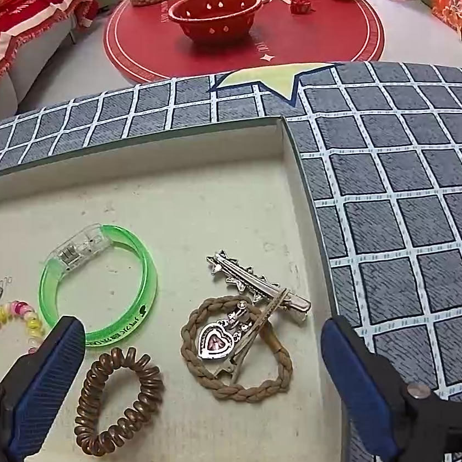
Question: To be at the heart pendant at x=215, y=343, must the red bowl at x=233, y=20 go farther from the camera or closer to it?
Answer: Closer.

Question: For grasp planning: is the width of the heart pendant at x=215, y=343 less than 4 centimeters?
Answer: Yes.

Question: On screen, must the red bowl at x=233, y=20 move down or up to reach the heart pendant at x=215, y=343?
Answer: Down.

